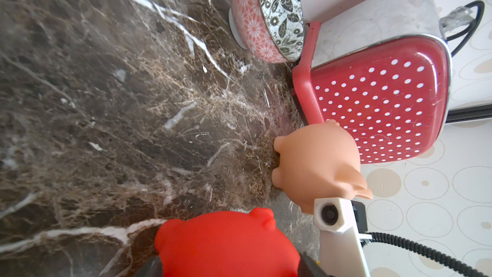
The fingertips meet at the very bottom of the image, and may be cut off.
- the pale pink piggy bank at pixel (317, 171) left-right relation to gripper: right
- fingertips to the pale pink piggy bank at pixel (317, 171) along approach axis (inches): 5.2
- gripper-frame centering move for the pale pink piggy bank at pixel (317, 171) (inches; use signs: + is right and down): 4.3, 0.9
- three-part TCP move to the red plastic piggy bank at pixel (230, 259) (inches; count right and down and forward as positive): 0.0, -0.3, -0.1
